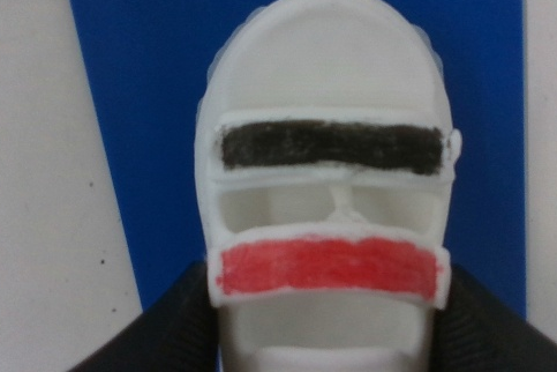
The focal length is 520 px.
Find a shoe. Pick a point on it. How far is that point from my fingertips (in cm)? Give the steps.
Where the fingertips would meet: at (325, 302), depth ≈ 11.9 cm
Shoe: at (326, 177), depth ≈ 10.8 cm
Forward = object depth - fingertip depth = 10.8 - 11.9 = -1.1 cm
Right of the fingertips ≈ 0.0 cm
Down from the fingertips ≈ -2.9 cm
Distance = sqrt(forward^2 + right^2 + down^2) = sqrt((-1.1)^2 + 0.0^2 + (-2.9)^2) = 3.1 cm
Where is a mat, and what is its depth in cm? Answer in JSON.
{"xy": [134, 94], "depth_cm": 13.0}
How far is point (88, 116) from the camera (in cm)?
13.1
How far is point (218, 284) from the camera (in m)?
0.110
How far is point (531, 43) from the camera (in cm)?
12.9
